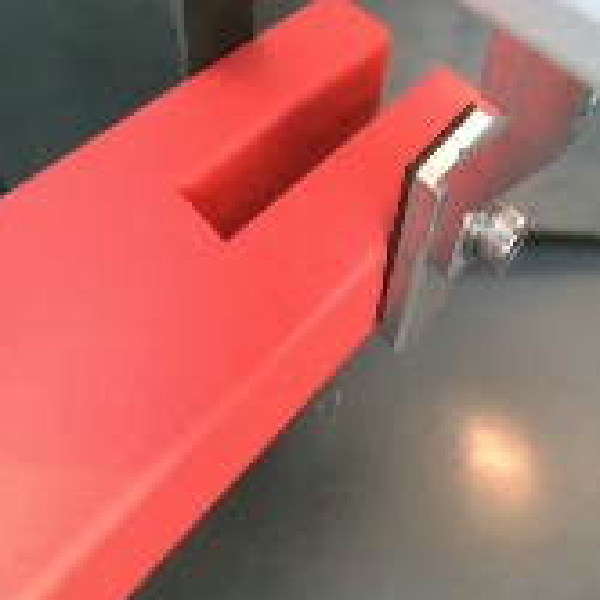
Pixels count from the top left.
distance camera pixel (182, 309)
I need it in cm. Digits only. 11.4
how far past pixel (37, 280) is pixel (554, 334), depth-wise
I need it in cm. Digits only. 11.0
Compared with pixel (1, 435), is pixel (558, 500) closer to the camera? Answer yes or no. No
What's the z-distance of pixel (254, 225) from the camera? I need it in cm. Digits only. 12.8
